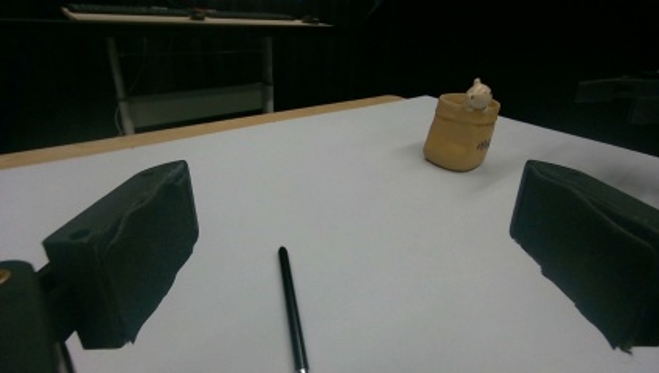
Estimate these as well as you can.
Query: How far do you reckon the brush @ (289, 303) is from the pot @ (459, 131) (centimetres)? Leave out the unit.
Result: 28.7
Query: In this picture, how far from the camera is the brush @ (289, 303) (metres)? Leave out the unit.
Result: 0.212
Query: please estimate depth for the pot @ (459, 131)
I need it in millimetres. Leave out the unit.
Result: 391
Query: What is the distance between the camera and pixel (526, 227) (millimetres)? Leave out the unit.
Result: 86
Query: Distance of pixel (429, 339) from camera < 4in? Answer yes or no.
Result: no
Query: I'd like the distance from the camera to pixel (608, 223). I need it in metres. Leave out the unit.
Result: 0.067
